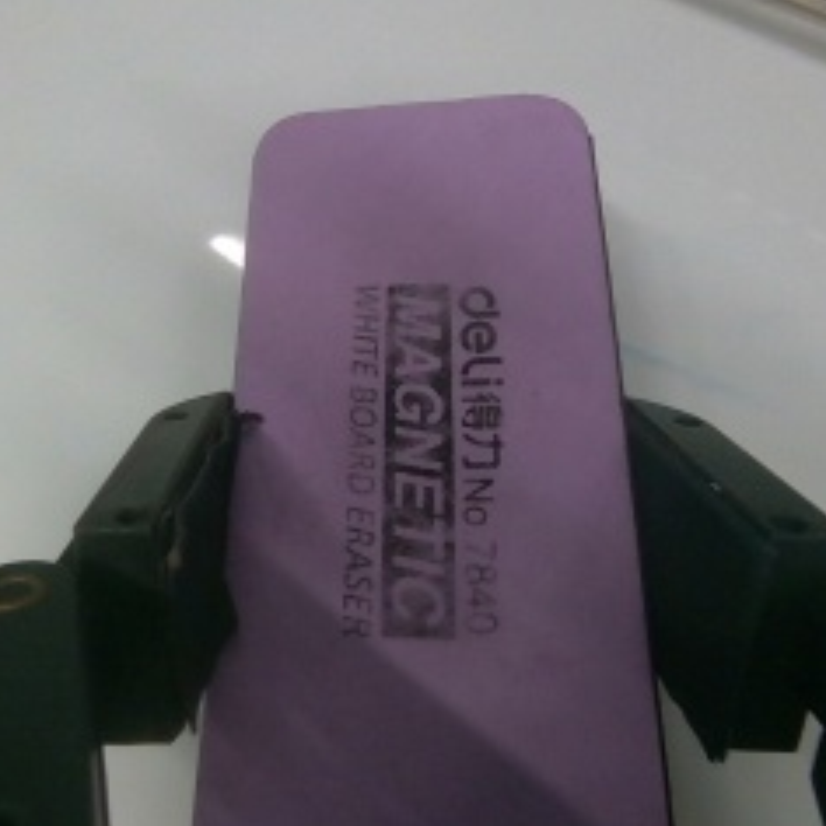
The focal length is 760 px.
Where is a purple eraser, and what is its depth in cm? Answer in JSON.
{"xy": [432, 698], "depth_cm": 7.7}
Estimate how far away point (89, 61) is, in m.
0.17
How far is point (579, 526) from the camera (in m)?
0.08
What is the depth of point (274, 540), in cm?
8.5
